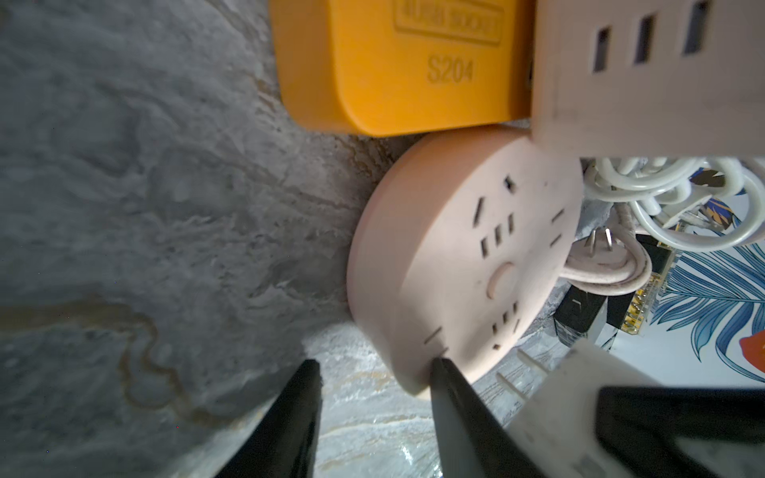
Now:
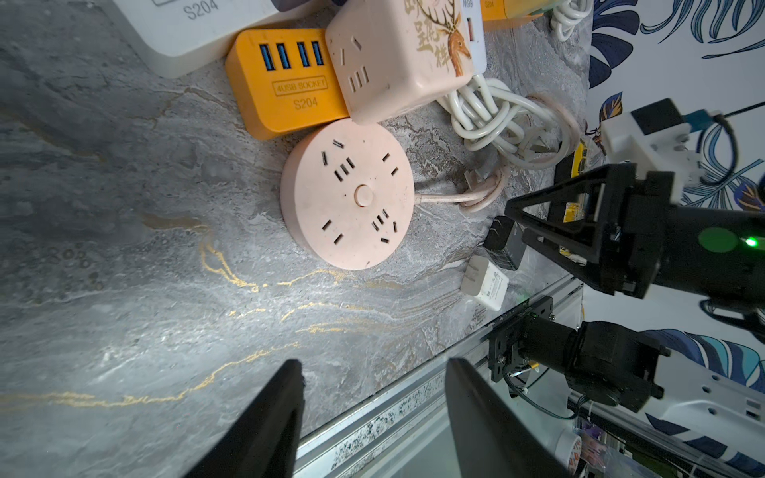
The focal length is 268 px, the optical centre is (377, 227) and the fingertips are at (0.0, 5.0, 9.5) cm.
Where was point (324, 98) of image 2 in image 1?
[487, 70]
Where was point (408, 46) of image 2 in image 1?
out of view
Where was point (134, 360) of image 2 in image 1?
out of view
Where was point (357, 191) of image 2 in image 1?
[497, 274]
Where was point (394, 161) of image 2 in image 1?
[563, 222]
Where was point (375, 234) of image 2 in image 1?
[489, 341]
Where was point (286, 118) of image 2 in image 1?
[404, 101]
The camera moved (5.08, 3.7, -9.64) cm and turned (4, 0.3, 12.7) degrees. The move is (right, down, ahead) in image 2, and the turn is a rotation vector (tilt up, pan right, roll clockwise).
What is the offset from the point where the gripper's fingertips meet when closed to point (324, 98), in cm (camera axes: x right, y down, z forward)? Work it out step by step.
Same point in image 1: (487, 70)
Lens distortion: small
Corrected for the turn = (487, 70) rotated by (-4, -0.3, -12.7) degrees = (447, 75)
Parallax in x = 447 − 324 = 123 px
Pixels from centre = 447 − 377 = 70 px
Depth = (focal length × move right − pixels from centre × move ahead) / parallax = (268 × 5.08 − 70 × (-9.64)) / 123 = (1361.44 − (-674.8)) / 123 = 2036.24 / 123 = 16.6 cm
Right of the camera ≈ -3.3 cm
Down from the camera ≈ -7.4 cm
Offset = (right, down, depth) − fingertips = (-3.3, -7.4, 16.6) − (0.0, 5.0, 9.5) = (-3.3, -12.4, 7.1) cm
Between the fingers? no
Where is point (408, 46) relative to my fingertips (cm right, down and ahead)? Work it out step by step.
Same point in image 1: out of view, so can't triangulate
Depth by eye ≈ 12.3 cm
Right of the camera ≈ 1.4 cm
Down from the camera ≈ -7.8 cm
Offset = (right, down, depth) − fingertips = (1.4, -7.8, 12.3) − (0.0, 5.0, 9.5) = (1.4, -12.8, 2.8) cm
Between the fingers? no
